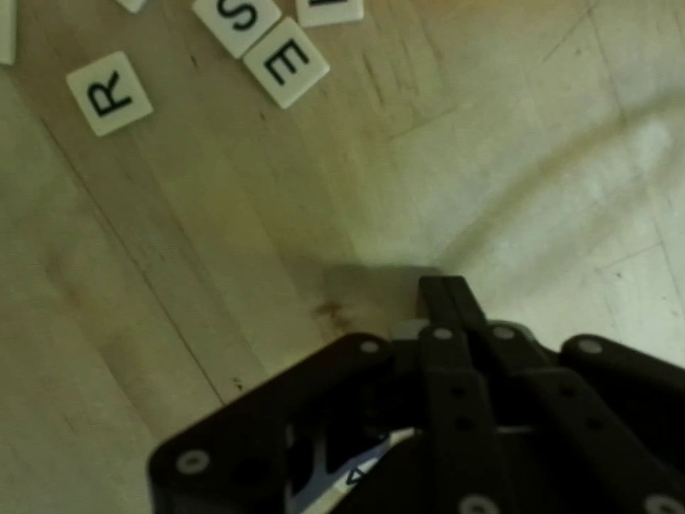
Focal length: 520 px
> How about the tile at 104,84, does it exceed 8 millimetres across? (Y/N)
Y
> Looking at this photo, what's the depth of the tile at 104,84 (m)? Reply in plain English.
In camera coordinates, the tile at 104,84 has a depth of 0.151 metres.
